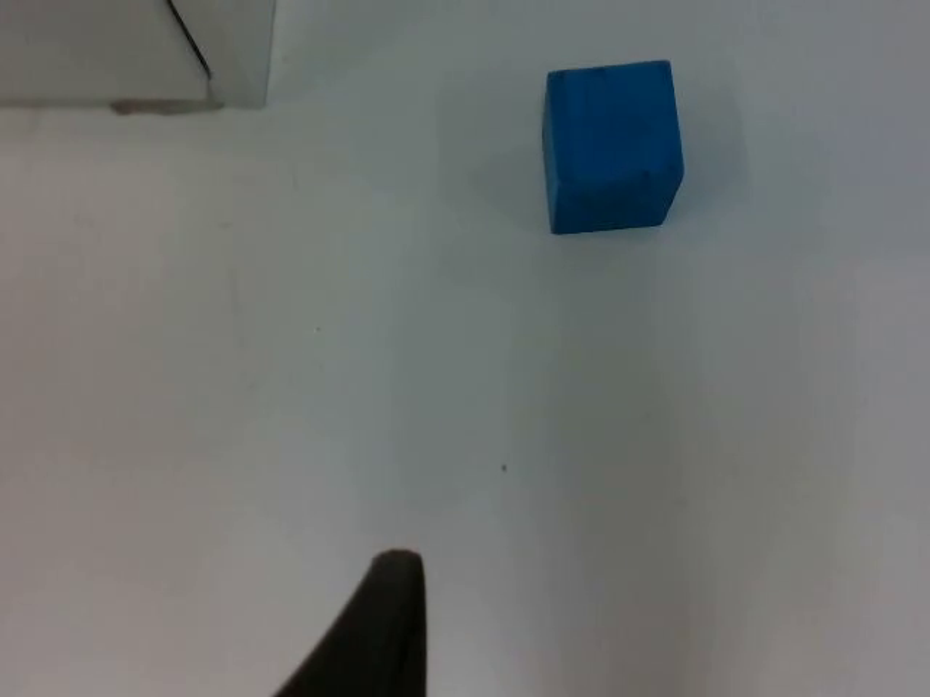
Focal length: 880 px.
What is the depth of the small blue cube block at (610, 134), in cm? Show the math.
Real span ≈ 6.6 cm
Edges: (604, 68), (620, 228)
Apparent span = √((620 - 604)² + (228 - 68)²) = 161 px
Depth = focal length · real span / apparent span = 880 · 6.6 / 161 = 36.1 cm
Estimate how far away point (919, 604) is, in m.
0.34
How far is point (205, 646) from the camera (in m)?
0.35
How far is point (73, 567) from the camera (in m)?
0.36
